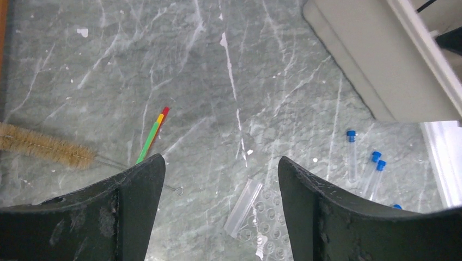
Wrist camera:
From the camera's view, does the small round blue cap seen at <381, 164> add to the count of things on the gripper's right side? Return JSON. Answer: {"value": "yes"}
To back off from the small round blue cap seen at <381, 164>, should the gripper head left or right in the camera's view? Return JSON. Answer: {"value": "left"}
